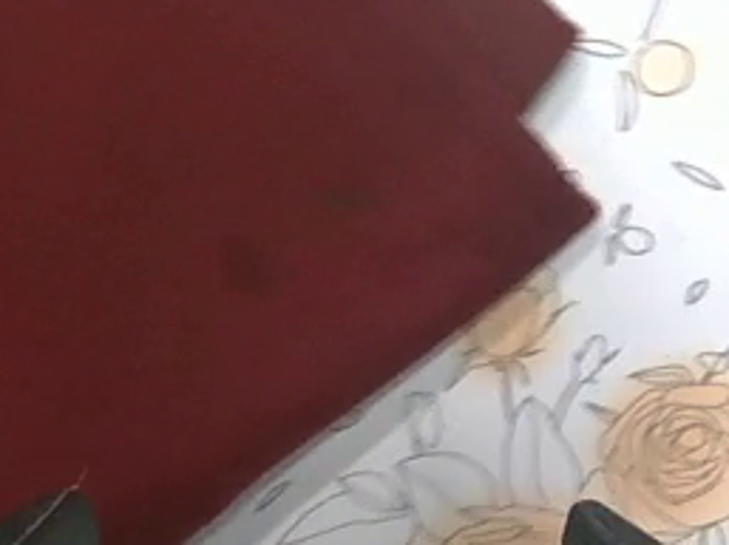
Point (690, 103) sits 19 cm from the camera.
Point (602, 41) and point (259, 415) are 8 cm apart.
Relative to the camera, point (259, 415) sits at a depth of 18 cm.
A straight line from point (690, 103) to point (520, 447) would be 6 cm long.
